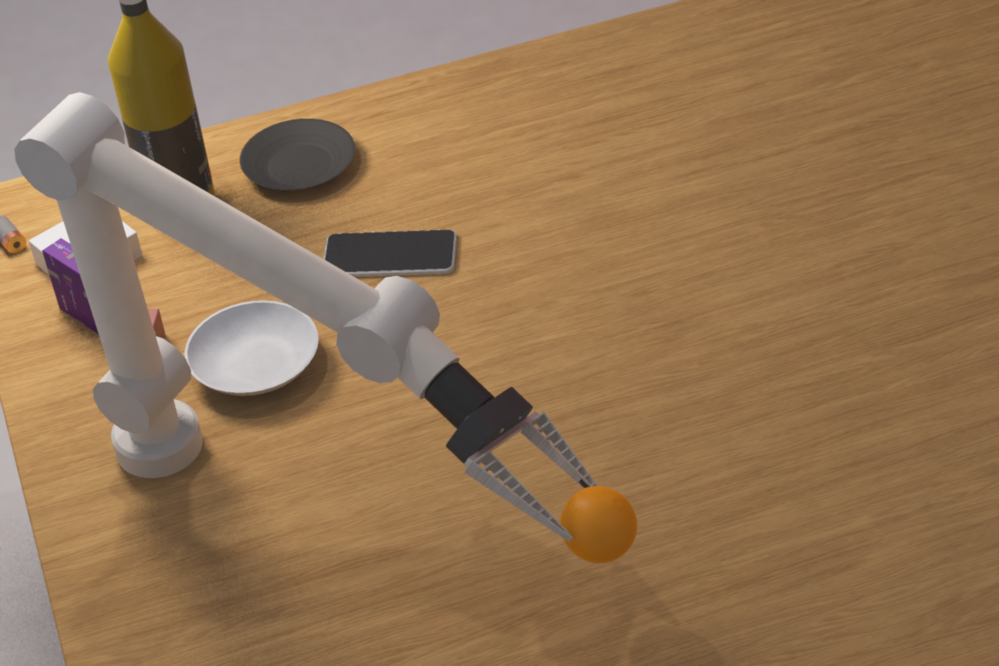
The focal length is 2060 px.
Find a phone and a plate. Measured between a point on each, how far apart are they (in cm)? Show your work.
Phone: at (392, 253), depth ≈ 243.5 cm
Plate: at (296, 154), depth ≈ 259.8 cm
Gap across the image ≈ 18.4 cm
Depth gap = 259.8 - 243.5 = 16.3 cm
Straight-line distance = √(gap across the image² + depth gap²) = √(18.4² + 16.3²) = 24.6 cm
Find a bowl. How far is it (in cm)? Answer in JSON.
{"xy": [251, 348], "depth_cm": 233.8}
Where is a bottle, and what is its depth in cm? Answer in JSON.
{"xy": [158, 95], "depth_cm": 237.0}
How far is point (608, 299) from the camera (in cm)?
235.7
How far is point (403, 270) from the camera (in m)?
2.41
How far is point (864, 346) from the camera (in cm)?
226.8
